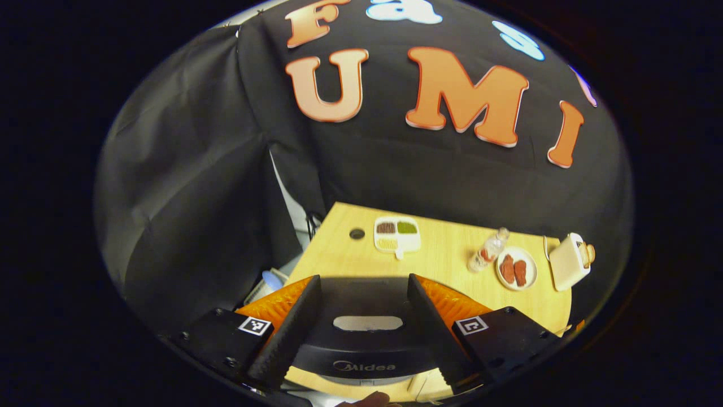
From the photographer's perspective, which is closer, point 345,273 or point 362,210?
point 345,273

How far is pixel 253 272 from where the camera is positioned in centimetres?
90.7

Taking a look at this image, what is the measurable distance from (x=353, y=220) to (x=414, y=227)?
24.1 cm

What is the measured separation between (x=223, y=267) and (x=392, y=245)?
79.5 centimetres

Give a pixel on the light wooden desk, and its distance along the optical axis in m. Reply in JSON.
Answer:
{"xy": [446, 265], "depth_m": 0.508}

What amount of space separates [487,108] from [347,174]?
593 mm

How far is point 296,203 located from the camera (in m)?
1.040

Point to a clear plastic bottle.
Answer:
(486,251)

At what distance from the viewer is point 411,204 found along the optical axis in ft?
2.305

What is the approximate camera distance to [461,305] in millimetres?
83

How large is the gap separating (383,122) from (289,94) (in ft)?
1.352

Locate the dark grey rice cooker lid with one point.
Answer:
(362, 340)

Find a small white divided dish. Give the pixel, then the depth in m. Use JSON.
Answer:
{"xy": [396, 233], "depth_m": 0.631}

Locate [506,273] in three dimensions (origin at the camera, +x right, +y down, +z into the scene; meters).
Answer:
(0.483, 0.258, 0.412)

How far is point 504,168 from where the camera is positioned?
0.451 meters

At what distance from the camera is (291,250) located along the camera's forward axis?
1.315 meters

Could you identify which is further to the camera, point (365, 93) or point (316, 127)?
point (316, 127)

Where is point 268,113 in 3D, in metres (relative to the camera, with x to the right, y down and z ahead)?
(-0.406, -0.454, 0.614)

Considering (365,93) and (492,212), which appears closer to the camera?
(365,93)

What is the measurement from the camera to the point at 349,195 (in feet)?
2.688

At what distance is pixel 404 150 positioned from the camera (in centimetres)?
55.2
